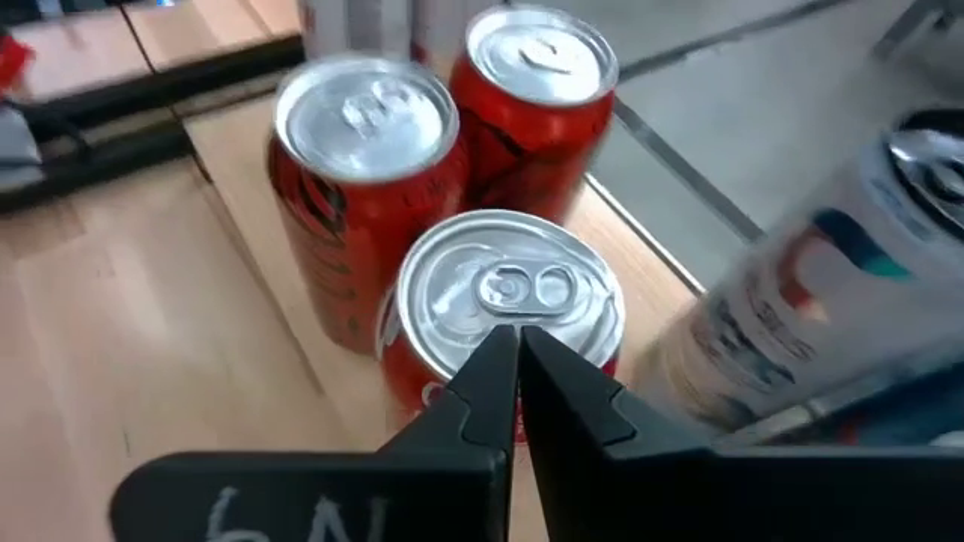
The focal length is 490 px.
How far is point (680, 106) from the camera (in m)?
1.77
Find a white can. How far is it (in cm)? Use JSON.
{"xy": [347, 24], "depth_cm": 23.0}
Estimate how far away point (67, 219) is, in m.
0.30
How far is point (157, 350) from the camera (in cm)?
26.6
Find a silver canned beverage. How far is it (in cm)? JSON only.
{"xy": [835, 309], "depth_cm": 13.2}
